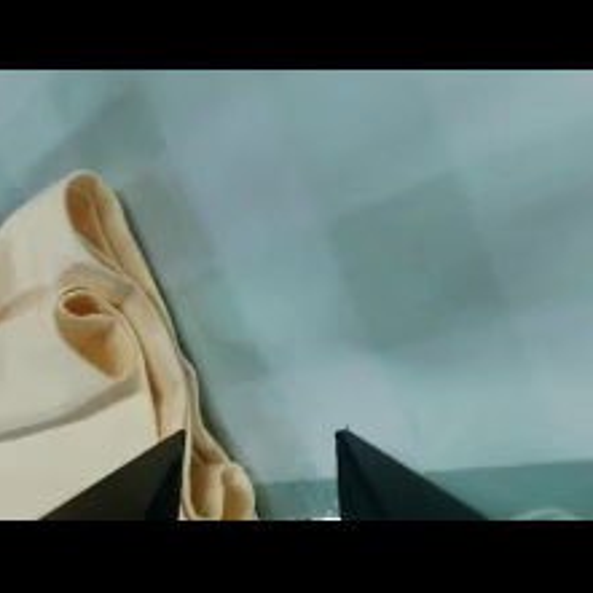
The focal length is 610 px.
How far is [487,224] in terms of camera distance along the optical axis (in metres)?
0.177

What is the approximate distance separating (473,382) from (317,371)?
56mm

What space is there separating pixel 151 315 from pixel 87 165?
6.7cm

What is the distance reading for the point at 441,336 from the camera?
19.7 cm

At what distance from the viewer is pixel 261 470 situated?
0.262 m

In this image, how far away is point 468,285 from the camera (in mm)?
186

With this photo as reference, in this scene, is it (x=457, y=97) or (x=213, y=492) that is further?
(x=213, y=492)

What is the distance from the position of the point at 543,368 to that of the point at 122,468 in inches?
4.84

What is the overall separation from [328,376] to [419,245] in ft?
0.205

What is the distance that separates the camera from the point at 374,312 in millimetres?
205

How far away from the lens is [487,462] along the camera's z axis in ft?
0.672

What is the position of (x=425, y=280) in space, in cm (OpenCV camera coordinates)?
(3.9, -0.5, 19.3)

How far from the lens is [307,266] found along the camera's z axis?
0.696ft

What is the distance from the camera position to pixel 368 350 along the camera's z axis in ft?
0.694

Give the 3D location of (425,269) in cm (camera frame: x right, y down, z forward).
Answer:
(3.9, -0.8, 19.1)

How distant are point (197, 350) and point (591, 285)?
14.9 centimetres

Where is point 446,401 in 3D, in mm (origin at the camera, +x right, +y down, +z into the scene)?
(49, 34, 204)

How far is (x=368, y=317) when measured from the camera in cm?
20.7

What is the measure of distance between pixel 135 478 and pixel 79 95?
157 millimetres
